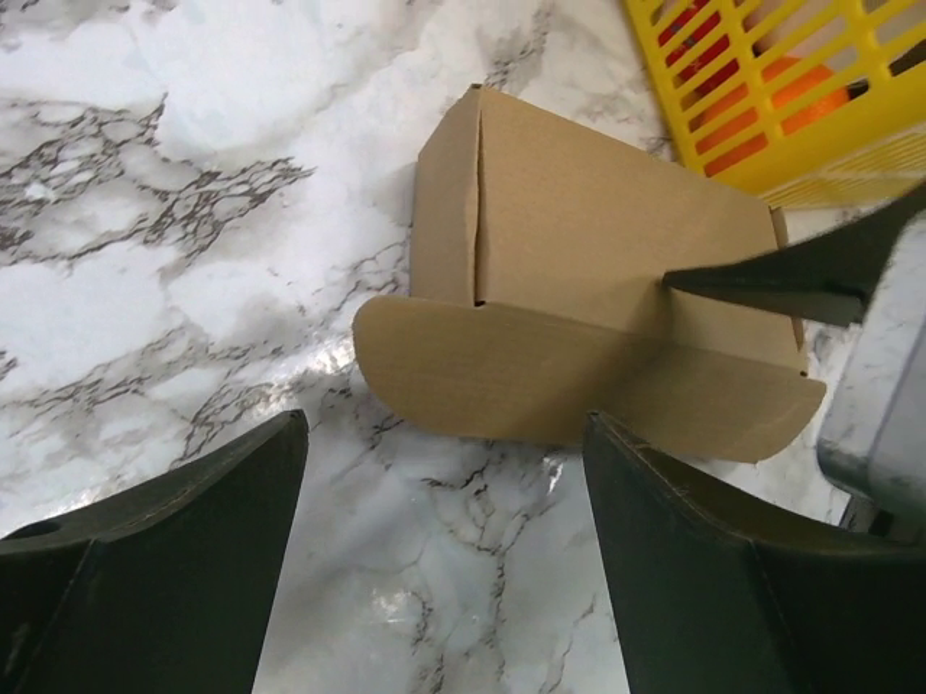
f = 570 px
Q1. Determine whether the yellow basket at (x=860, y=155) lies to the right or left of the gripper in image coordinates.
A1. right

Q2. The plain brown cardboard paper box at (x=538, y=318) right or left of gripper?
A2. right

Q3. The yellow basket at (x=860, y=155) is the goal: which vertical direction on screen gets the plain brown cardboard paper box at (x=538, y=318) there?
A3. up

